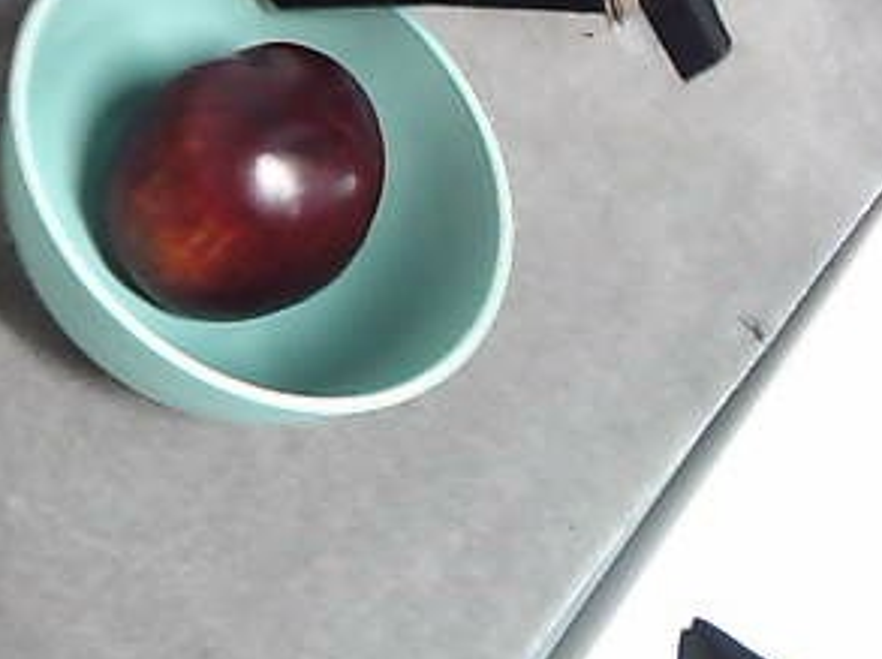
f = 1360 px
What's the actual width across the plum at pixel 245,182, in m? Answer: Around 0.057 m
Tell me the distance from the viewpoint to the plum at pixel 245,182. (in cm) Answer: Around 29.6 cm
